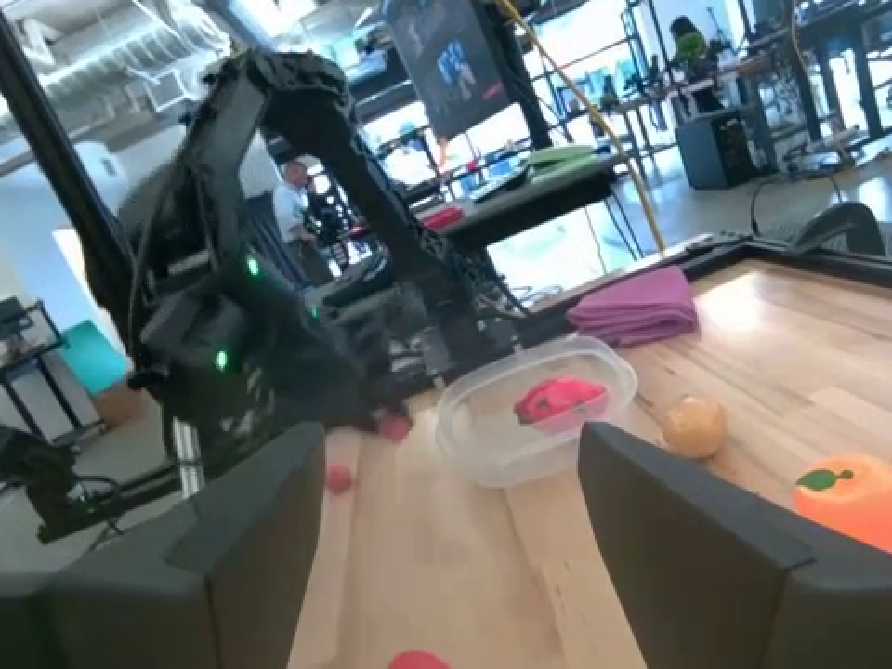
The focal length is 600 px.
For alignment with the orange toy fruit at column 857, row 495, the direction of travel is right.
The forward distance from the fingertips along the approach axis to the orange toy fruit at column 857, row 495 is 141 millimeters.
Seen from the wrist camera, the orange toy fruit at column 857, row 495 sits off the gripper axis vertically, at 112 millimeters down.
